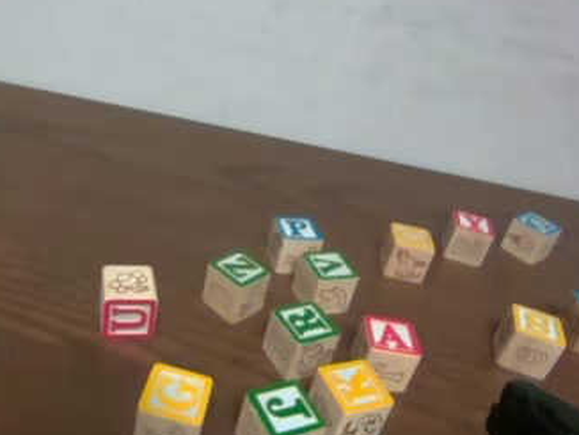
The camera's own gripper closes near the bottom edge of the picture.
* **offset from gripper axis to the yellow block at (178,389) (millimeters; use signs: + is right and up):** -14, -122
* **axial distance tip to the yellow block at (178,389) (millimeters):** 136
